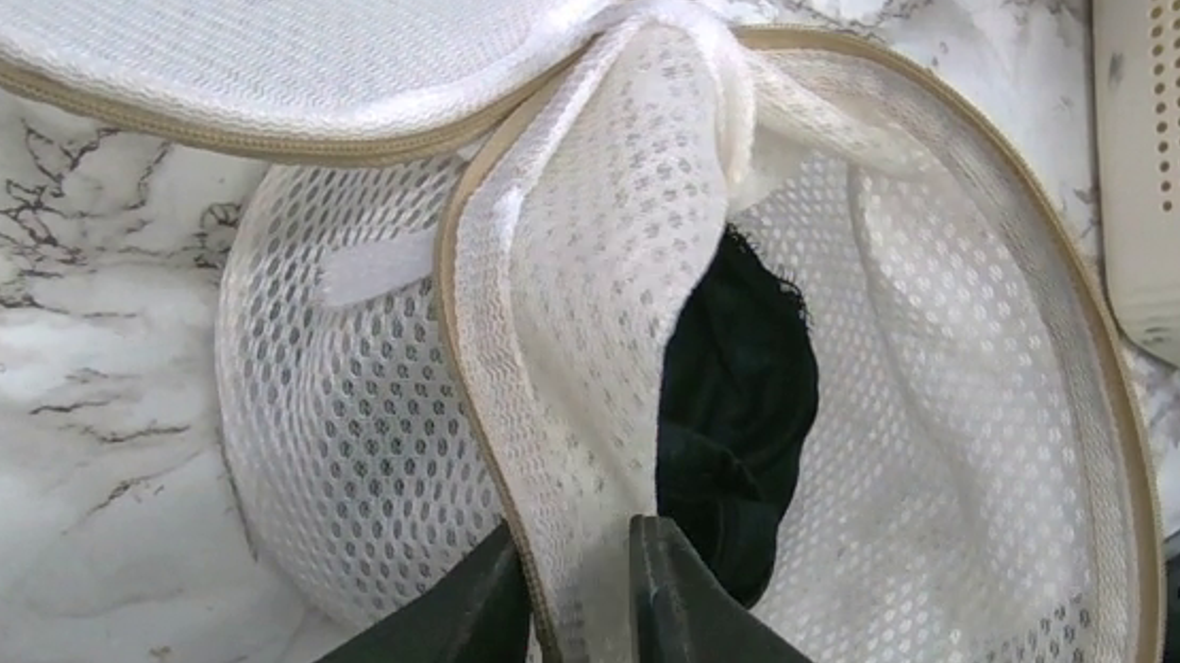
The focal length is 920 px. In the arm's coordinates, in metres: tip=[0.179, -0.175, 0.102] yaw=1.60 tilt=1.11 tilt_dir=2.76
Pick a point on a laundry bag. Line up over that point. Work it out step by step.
Laundry bag: at (532, 132)
Going straight down, the gripper lands at: (342, 523)
Error right in the image ≈ -0.011 m (measured parallel to the ground, though from here the point appears right of the landing spot)
Error up in the image ≈ 0.063 m
Image right, in the arm's axes = (cos(yaw), sin(yaw)) = (cos(1.60), sin(1.60)) = (-0.029, 1.000)
Image up, in the arm's axes = (-sin(yaw), cos(yaw)) = (-1.000, -0.029)
Move = error right * image right + error up * image up = -0.011 * (-0.029, 1.000) + 0.063 * (-1.000, -0.029) = (-0.063, -0.013) m
Goal = tip + move = (0.179, -0.175) + (-0.063, -0.013) = (0.116, -0.188) m
Distance to move = sqrt((-0.063)^2 + (-0.013)^2) = 0.064 m
Lined up before moving (within 0.02 m)? 0.064 >= 0.02, so no
